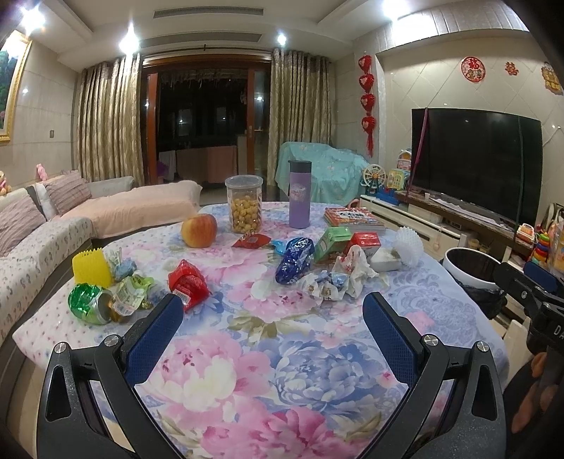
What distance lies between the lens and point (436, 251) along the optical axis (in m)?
1.22

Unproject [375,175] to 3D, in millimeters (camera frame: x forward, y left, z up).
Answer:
(1939, -1038, 563)

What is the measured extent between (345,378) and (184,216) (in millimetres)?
1605

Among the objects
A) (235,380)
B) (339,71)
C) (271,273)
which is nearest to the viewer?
(235,380)

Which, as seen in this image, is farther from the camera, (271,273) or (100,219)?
(100,219)

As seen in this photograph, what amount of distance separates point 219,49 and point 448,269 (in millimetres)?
3130

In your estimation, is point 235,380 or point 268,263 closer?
point 235,380

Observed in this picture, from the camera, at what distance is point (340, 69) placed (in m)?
2.36

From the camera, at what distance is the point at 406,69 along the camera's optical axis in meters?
1.38

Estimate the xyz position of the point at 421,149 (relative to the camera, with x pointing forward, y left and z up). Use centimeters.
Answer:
(134.8, -120.2, 66.6)

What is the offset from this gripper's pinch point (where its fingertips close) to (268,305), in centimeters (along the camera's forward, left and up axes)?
(19.0, 0.4, -7.7)

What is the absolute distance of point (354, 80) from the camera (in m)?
2.17

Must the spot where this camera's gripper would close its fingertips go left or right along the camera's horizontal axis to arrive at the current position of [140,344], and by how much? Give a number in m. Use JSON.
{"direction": "left", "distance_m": 0.050}

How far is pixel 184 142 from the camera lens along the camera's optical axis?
334.6 cm

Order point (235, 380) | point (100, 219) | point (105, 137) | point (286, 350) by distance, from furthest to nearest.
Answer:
1. point (105, 137)
2. point (100, 219)
3. point (286, 350)
4. point (235, 380)

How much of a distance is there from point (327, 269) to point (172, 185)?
2.09m

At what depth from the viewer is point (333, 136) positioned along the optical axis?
285.8cm

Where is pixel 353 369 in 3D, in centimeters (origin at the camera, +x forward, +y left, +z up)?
(20.2, -9.4, -15.7)

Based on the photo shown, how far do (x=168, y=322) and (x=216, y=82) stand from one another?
389.9 centimetres

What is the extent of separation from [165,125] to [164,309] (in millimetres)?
3918

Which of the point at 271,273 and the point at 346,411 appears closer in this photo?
the point at 346,411

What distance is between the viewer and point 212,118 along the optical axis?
10.628 ft

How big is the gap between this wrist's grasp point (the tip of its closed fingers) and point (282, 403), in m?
0.14

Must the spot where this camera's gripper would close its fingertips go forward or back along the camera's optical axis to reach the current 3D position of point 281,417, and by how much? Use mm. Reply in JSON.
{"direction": "forward", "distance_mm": 24}

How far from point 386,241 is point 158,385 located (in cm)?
59.5

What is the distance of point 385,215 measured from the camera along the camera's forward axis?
68.26 inches

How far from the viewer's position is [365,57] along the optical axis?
168.2cm
